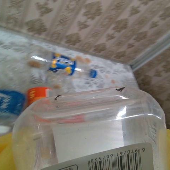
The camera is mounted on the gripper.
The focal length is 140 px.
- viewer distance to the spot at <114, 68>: 655mm
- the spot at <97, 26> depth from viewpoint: 517mm
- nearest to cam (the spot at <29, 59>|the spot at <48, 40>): The spot at <29, 59>
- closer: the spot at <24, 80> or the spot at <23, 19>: The spot at <24, 80>
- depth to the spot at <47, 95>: 317mm
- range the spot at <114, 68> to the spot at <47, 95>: 420mm
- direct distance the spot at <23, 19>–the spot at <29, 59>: 130mm
